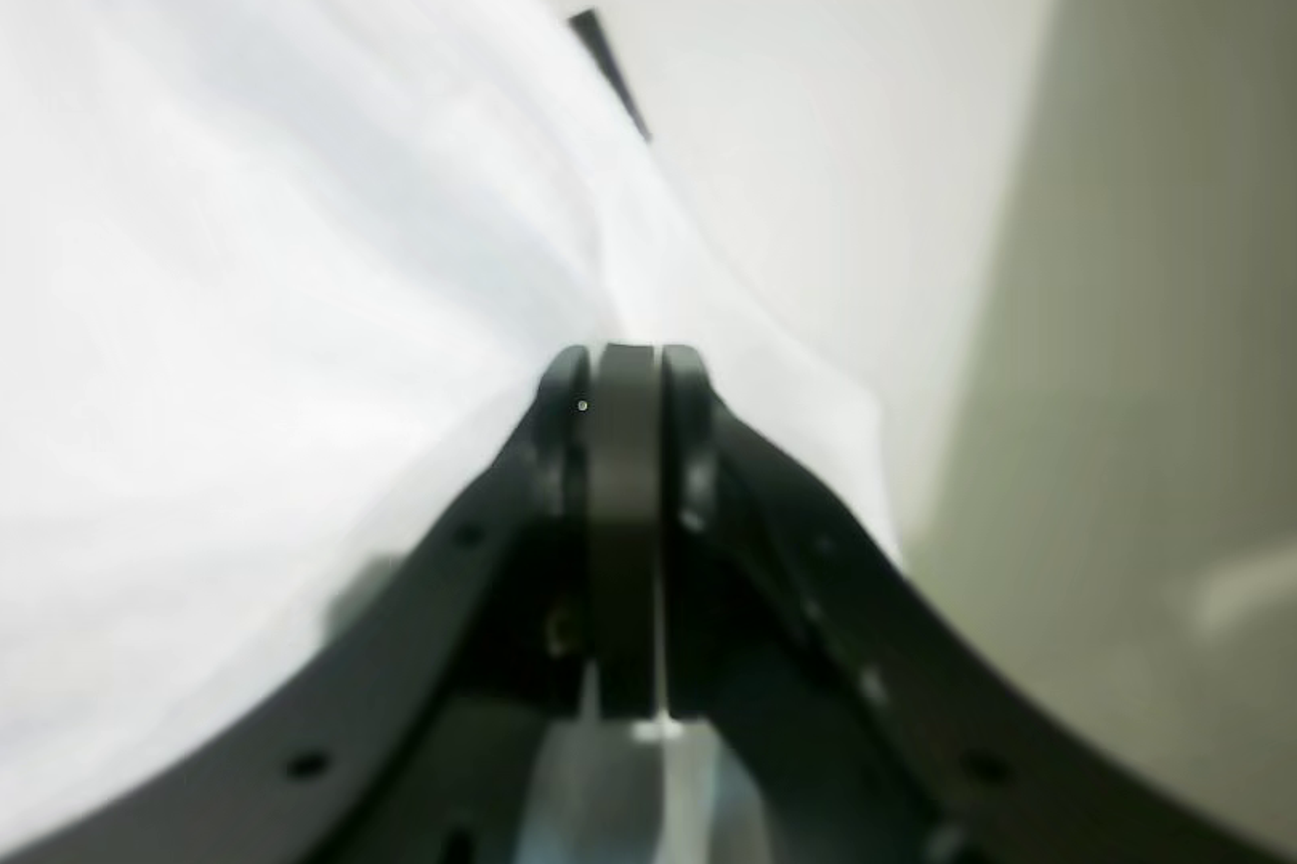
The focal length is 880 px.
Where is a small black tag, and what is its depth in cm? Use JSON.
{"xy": [610, 69], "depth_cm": 11.2}
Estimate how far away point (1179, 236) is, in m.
0.14
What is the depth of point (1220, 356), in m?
0.15
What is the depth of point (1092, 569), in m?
0.14
